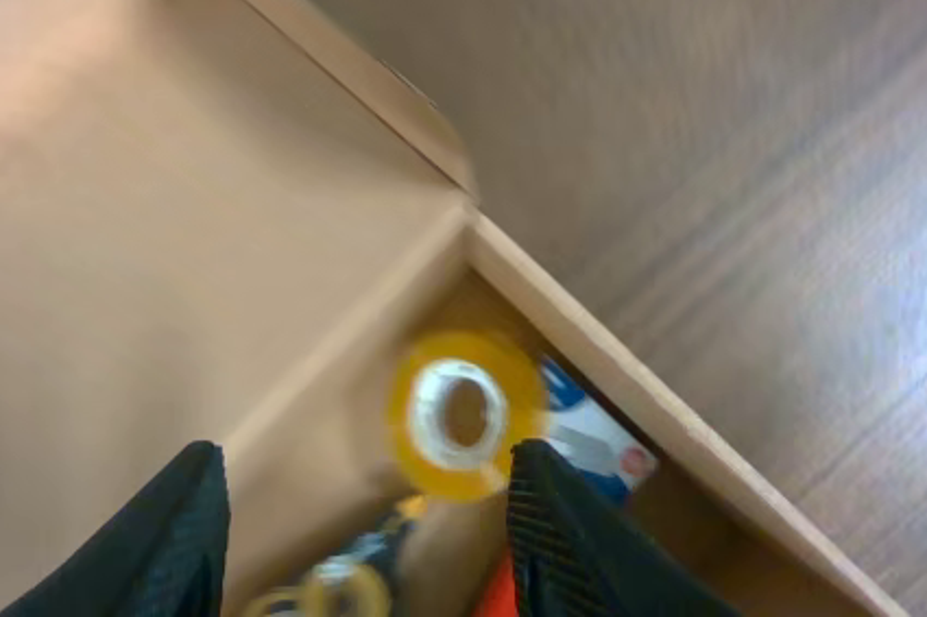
the tape roll at pixel (465, 410), width
[A] 21.4 cm
[B] 5.3 cm
[C] 10.6 cm
[D] 2.6 cm
Answer: B
Between the box at pixel (101, 238) and the tape roll at pixel (465, 410), which is at greater depth?
[A] the tape roll
[B] the box
Answer: A
